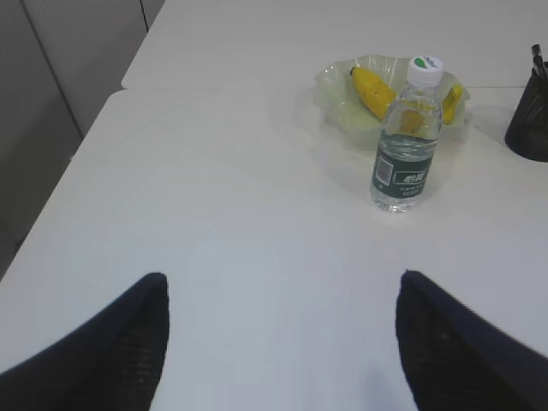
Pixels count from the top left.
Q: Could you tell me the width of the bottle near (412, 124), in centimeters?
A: 5.6 cm
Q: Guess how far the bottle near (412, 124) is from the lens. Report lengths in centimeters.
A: 42.3 cm
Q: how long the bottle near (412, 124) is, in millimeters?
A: 178 mm
